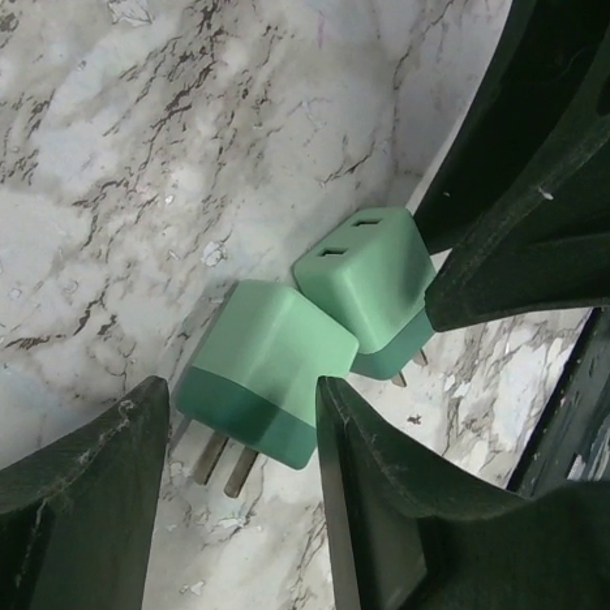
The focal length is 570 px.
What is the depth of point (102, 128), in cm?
14.8
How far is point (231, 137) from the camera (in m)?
0.171
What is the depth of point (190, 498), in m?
0.180
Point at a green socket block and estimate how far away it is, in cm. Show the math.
Position in the image: (276, 344)
Endpoints: (235, 439), (305, 298)
Size in pixels = √((305 - 235)² + (439 - 298)²) = 157 px
Actual size ≈ 4.4 cm
Depth = focal length × actual size / size in pixels = 570 × 4.4 / 157 = 16.0 cm
